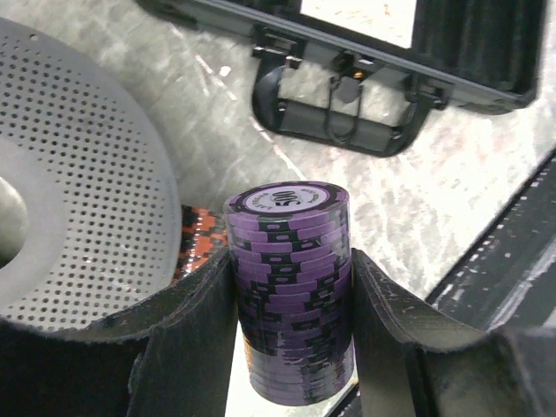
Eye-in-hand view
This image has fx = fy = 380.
How far is the spot at pixel (291, 265) from the spot at pixel (403, 127)? Give it in m.

Approx. 0.223 metres

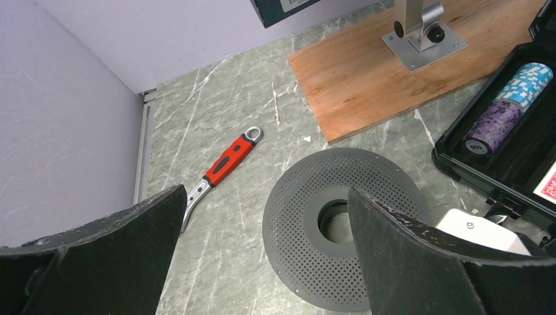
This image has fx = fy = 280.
How far is the spot at pixel (512, 134) from the spot at pixel (304, 180)? Give it in m.

Approx. 0.277 metres

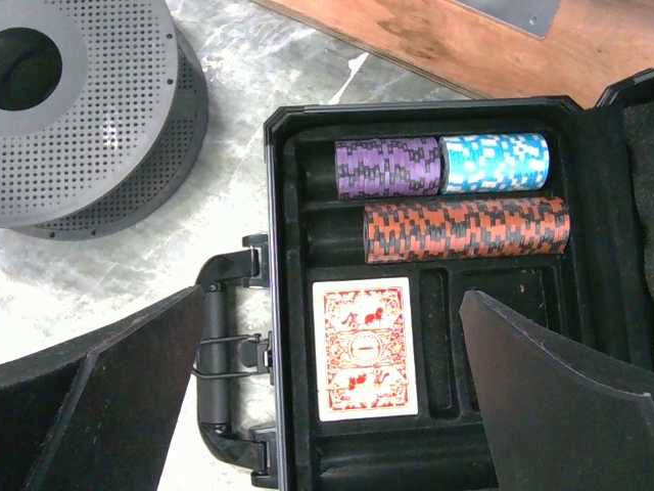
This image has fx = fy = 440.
How far is the spot at pixel (198, 149) from the spot at pixel (198, 333)? Give it in m.

Approx. 0.221 metres

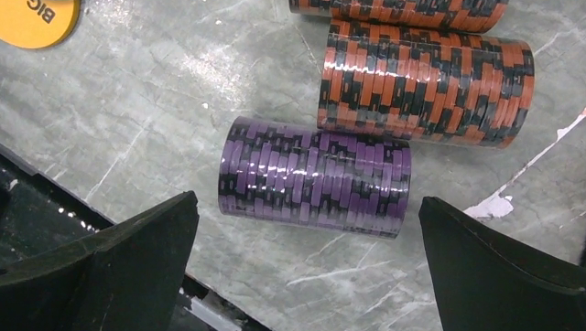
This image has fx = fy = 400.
How far is the spot at pixel (515, 263) from the spot at pixel (503, 295)? Give it in m.

Approx. 0.007 metres

